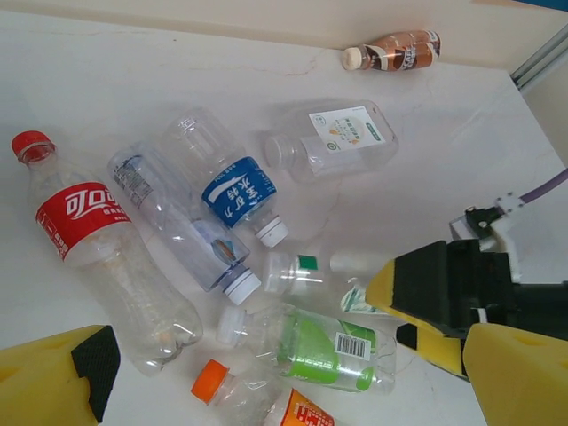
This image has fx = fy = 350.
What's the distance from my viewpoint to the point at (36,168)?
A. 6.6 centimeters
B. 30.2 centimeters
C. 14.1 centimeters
B

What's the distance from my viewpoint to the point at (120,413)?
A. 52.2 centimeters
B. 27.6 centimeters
B

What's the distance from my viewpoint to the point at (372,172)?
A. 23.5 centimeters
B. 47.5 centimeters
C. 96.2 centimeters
B

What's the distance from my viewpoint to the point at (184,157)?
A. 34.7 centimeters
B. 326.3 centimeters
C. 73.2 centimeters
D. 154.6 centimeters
A

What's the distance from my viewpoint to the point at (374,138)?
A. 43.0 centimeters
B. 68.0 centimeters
A

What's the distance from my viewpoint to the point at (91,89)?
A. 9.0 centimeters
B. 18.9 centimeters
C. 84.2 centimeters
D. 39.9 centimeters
D

